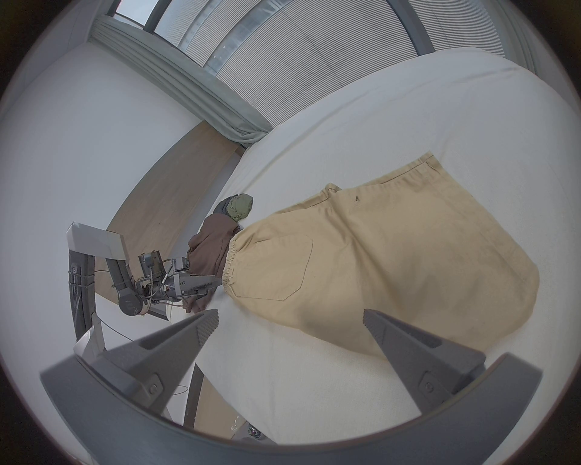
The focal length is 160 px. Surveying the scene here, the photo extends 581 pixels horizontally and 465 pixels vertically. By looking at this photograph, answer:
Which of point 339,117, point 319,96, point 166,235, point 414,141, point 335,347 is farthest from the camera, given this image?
point 319,96

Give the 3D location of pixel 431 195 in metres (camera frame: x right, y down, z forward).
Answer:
(0.199, -0.053, 0.171)

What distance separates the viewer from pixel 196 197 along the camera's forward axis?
94.8 cm

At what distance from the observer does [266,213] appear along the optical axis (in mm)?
441

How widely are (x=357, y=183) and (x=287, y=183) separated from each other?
0.754 ft

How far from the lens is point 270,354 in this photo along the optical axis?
20.9 centimetres

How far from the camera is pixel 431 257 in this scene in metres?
0.143

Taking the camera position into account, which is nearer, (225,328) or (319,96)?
(225,328)

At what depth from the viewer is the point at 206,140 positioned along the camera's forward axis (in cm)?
103.9

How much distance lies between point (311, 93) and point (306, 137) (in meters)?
0.766

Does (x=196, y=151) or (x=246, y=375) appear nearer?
(x=246, y=375)

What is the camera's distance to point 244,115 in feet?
3.376

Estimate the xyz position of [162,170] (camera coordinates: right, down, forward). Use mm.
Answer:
(-818, -401, 790)

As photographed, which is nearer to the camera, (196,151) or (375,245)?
(375,245)

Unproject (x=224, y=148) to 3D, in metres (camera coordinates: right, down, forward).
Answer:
(-0.545, -0.698, 1.147)

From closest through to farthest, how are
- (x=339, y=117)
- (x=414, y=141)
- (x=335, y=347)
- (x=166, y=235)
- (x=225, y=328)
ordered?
(x=335, y=347) < (x=414, y=141) < (x=225, y=328) < (x=339, y=117) < (x=166, y=235)

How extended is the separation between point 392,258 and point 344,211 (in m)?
0.088

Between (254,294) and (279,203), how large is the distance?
0.250 m

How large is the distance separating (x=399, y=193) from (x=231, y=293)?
34.5cm

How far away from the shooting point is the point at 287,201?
398 millimetres

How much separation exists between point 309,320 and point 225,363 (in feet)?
0.760

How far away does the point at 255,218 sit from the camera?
47.6 centimetres

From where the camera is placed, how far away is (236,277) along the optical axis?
0.979ft
